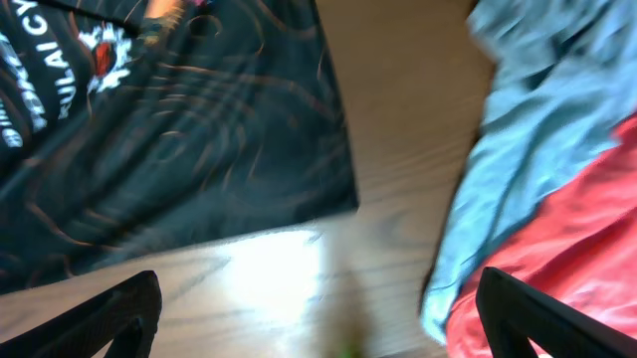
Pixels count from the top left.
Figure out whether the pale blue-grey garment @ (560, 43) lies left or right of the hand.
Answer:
Right.
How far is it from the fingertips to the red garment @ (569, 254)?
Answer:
Around 0.307 m.
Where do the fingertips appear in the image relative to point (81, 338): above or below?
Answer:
Above.
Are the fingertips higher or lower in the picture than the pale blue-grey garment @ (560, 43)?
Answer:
Lower.
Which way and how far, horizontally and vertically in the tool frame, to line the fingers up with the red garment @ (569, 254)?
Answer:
Right 0.231 m, then down 0.114 m.
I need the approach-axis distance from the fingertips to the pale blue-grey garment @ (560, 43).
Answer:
Around 0.173 m.
